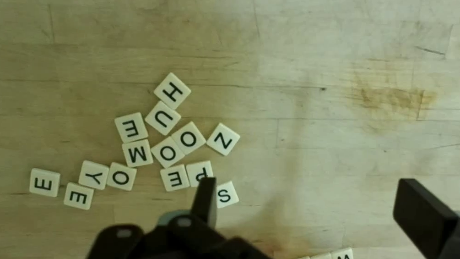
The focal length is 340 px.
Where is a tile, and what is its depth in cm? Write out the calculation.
Location: (44, 179)
Endpoints: (42, 195), (46, 170)
Size in pixels = √((46 − 42)² + (195 − 170)²) = 25 px
Real size ≈ 1.9 cm
Distance from the camera = focal length × real size ÷ size in pixels = 340 × 1.9 ÷ 25 = 25.8 cm
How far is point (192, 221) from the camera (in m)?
0.12
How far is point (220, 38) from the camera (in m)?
0.23
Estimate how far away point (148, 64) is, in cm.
22.6
